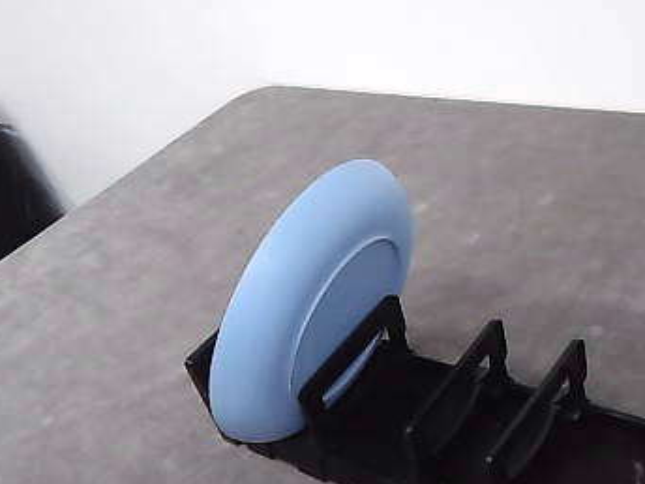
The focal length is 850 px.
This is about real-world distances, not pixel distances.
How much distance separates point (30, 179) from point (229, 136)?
38.69 inches

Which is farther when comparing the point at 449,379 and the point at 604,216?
the point at 604,216

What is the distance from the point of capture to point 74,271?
899mm

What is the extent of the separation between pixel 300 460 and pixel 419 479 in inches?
3.99

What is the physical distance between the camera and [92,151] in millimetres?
1632

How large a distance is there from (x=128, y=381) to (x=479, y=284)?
0.30m

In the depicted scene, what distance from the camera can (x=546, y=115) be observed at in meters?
0.87

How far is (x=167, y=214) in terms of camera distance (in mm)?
945

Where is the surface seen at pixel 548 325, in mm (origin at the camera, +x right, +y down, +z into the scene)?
(165, 61, 614)

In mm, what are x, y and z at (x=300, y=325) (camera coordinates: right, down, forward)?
(-12, 48, 482)

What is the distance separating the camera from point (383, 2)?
0.96m

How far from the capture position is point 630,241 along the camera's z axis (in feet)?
2.18

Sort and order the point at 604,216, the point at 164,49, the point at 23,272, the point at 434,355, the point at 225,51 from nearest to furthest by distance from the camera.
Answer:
1. the point at 434,355
2. the point at 604,216
3. the point at 23,272
4. the point at 225,51
5. the point at 164,49

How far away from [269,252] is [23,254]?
58.7 cm

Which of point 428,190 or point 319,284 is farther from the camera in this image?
point 428,190

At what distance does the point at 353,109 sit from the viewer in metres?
1.02

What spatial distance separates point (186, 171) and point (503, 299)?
49.0 centimetres

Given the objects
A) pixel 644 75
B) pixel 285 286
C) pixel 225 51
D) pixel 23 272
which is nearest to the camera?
pixel 285 286

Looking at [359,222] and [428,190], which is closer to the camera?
[359,222]

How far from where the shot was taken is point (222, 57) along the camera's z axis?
47.17 inches

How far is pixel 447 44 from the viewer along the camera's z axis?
0.93m

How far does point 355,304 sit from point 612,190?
1.016 ft

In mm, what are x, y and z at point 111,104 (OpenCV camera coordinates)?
(-357, -231, 1472)
